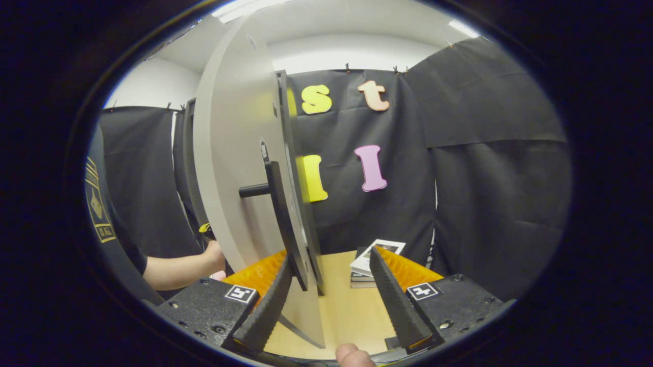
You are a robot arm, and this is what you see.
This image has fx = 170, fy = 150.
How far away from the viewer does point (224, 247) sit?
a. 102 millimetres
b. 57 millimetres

a. 102 millimetres

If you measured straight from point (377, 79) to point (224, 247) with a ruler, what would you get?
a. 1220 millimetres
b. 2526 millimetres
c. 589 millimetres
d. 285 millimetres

a. 1220 millimetres

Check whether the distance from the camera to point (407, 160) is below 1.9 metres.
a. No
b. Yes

b. Yes

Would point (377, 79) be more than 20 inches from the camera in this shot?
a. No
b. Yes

b. Yes

